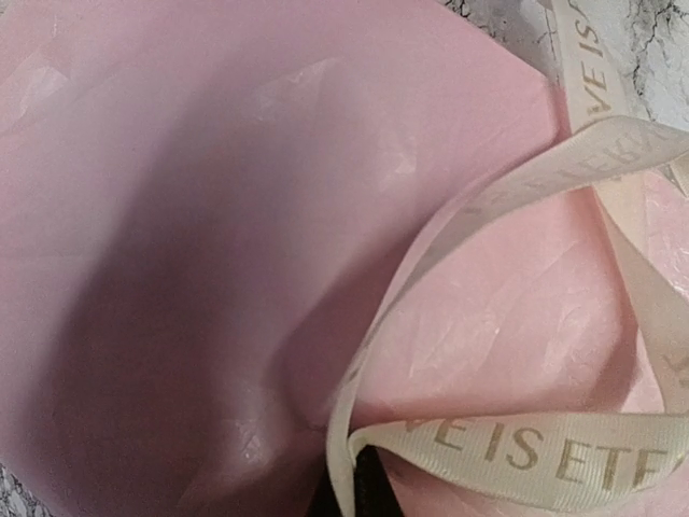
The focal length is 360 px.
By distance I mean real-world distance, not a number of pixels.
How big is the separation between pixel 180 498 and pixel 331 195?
90 mm

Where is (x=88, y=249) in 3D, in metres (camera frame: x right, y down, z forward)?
(-0.069, -0.004, 0.078)

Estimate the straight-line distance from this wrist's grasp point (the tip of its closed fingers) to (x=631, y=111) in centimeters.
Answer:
14.7

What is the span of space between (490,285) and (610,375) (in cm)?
4.7

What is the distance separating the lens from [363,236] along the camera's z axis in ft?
0.283

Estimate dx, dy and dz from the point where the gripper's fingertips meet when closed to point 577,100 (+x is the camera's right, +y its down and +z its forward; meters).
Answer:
(0.073, -0.107, 0.001)

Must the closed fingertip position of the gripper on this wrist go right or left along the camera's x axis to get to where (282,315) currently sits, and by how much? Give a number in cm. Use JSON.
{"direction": "left", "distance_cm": 1.8}

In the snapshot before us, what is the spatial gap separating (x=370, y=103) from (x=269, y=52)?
32mm

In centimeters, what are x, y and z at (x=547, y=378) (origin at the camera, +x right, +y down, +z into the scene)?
(5.1, 2.9, 8.1)

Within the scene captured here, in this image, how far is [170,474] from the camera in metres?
0.077

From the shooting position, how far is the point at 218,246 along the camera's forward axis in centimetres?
8.5

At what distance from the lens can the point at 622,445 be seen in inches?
2.81

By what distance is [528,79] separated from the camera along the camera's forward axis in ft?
0.276

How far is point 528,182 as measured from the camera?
3.18 inches

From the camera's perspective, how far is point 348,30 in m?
0.086

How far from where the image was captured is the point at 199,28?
8.4 cm

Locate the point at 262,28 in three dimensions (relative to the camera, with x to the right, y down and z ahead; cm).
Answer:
(-2.5, -6.7, 8.5)

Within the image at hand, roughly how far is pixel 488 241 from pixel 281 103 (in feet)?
0.205

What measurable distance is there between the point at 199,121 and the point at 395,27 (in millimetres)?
59

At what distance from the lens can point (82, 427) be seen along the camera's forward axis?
7.3cm

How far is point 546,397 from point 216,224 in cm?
9.5
